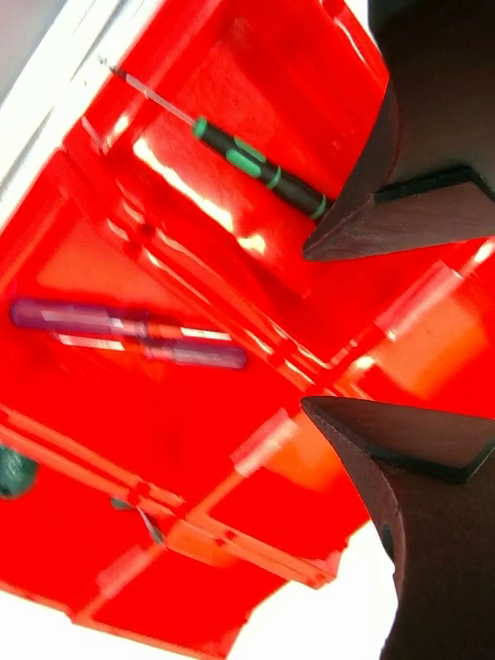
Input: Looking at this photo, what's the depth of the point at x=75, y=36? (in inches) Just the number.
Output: 8.6
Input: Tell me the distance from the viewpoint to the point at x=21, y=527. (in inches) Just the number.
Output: 11.2
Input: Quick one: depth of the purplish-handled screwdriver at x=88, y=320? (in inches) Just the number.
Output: 9.8
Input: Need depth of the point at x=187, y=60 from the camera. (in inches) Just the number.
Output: 7.5
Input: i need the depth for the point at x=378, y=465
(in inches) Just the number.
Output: 3.3
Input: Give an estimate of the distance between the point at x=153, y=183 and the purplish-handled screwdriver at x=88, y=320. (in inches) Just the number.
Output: 3.6
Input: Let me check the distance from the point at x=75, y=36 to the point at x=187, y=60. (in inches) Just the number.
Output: 3.1
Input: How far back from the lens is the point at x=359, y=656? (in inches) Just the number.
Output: 19.4
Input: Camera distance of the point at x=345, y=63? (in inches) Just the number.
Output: 6.6
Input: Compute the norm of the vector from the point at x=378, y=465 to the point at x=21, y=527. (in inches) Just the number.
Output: 11.8
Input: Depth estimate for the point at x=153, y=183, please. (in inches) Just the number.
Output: 9.0
